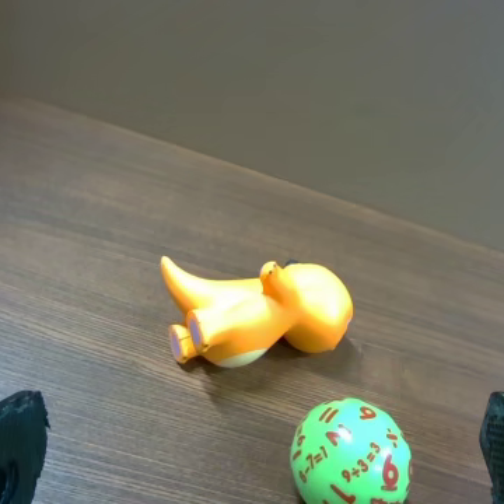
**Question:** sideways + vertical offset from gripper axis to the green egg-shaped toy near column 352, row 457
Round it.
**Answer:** 4 centimeters to the right; 12 centimeters down.

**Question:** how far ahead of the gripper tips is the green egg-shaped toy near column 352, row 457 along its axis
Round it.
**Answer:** About 9 centimeters.

